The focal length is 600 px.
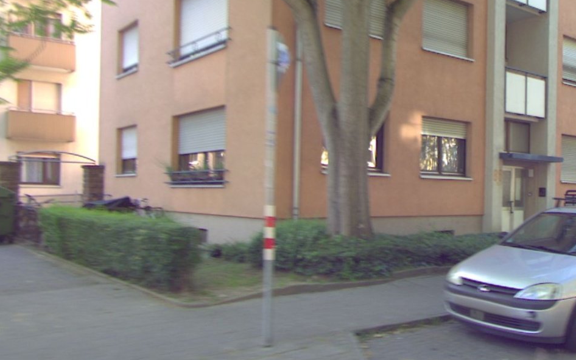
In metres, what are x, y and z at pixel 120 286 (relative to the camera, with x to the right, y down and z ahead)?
(-2.38, 1.49, 9.19)

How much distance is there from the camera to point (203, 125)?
14523mm

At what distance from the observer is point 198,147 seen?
1474 centimetres

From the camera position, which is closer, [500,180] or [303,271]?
[303,271]

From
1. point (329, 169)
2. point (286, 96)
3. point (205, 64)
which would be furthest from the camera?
point (205, 64)

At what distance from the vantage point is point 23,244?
1595 cm

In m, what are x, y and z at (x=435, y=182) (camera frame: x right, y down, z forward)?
(3.49, 0.05, 14.02)

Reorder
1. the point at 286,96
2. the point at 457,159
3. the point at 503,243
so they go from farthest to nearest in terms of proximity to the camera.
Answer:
the point at 457,159
the point at 286,96
the point at 503,243

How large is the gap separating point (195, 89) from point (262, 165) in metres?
3.58

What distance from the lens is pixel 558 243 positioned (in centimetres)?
653

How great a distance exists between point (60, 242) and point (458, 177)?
8880mm

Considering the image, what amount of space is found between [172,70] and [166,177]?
2565 mm

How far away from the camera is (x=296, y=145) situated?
1184 cm

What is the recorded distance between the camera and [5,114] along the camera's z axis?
25.7 m

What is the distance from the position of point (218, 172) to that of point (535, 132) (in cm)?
916

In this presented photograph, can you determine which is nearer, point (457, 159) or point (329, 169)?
point (329, 169)

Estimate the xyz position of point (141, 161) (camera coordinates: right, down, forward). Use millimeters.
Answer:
(-3954, -474, 17463)

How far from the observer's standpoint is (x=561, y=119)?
16871 millimetres

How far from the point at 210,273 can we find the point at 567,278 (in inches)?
235

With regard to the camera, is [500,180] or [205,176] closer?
[205,176]

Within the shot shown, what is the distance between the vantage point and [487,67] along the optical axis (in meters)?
15.1

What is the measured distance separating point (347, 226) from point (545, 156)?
8.36 metres

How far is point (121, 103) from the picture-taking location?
1892 cm
